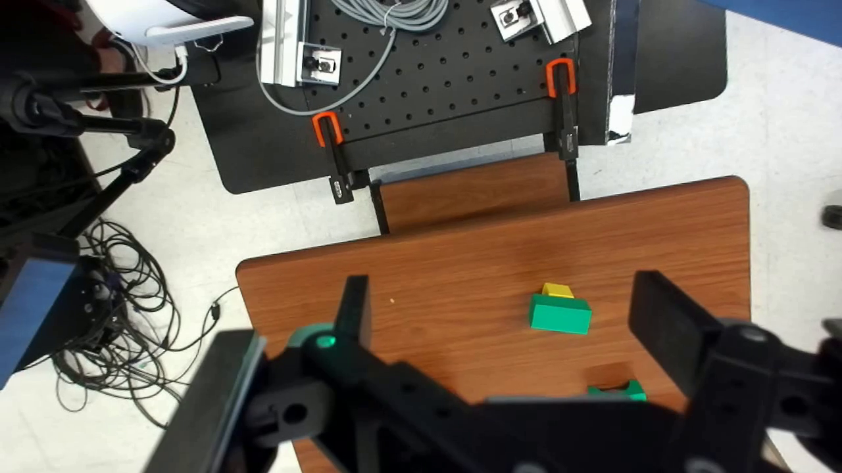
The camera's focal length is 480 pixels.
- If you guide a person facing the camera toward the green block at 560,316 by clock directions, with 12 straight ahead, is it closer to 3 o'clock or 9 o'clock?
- 9 o'clock.
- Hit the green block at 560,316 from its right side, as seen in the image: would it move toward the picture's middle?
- Yes.
